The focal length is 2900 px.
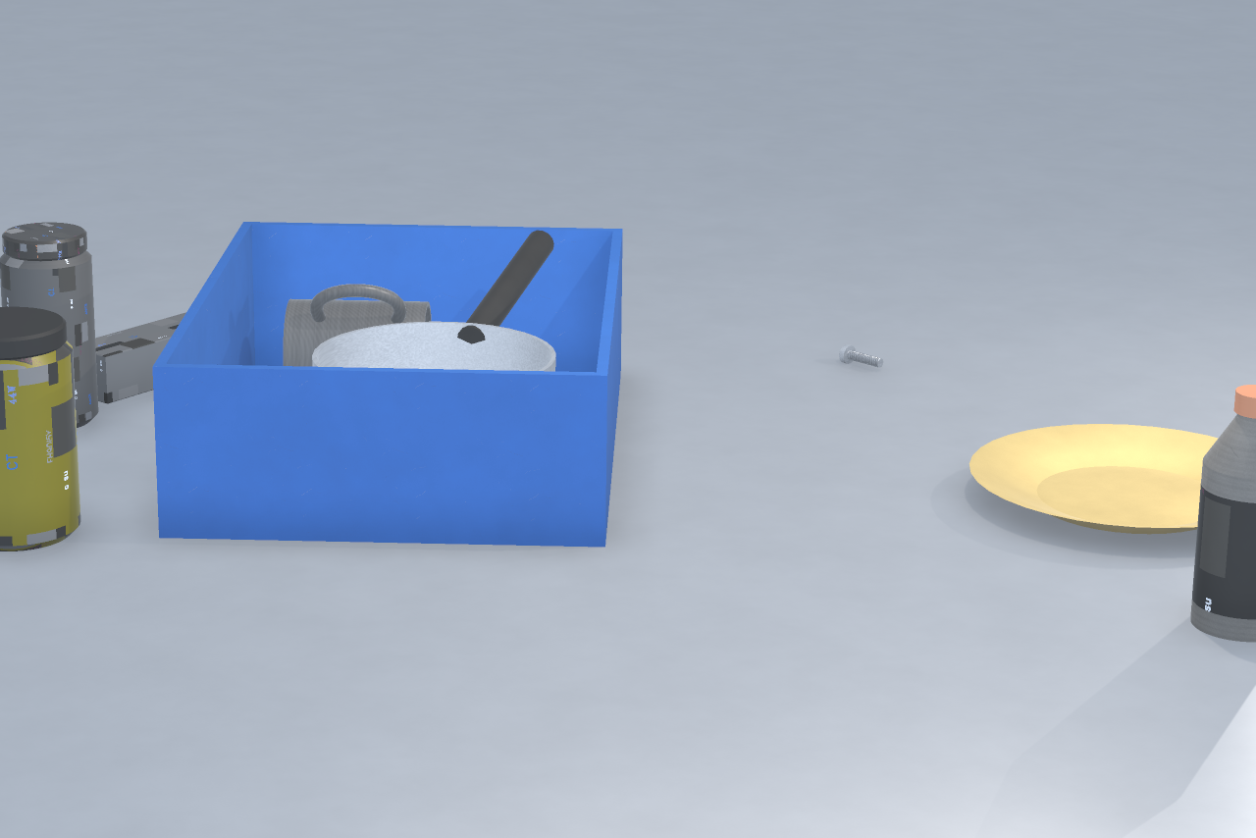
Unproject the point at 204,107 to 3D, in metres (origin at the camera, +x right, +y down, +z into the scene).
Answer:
(-0.482, -0.355, 3.299)

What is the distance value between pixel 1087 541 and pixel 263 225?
0.72m

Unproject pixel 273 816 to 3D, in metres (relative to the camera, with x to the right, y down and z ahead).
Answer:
(-0.189, 0.211, 1.540)

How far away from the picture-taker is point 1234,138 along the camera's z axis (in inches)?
126.41

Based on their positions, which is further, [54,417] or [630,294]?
[630,294]

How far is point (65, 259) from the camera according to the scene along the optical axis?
2.13m

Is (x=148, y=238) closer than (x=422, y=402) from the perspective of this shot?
No

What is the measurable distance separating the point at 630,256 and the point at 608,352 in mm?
733

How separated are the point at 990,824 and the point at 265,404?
614 millimetres

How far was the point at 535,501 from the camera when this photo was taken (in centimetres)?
193.2

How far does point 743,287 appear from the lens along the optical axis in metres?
2.58

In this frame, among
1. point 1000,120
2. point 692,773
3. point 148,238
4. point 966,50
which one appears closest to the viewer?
point 692,773

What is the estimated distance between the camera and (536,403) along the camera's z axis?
191.1 centimetres

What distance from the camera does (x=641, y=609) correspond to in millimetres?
1832

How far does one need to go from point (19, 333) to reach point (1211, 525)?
30.38 inches

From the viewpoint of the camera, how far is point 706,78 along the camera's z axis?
3.50 meters

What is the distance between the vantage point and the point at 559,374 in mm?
1905
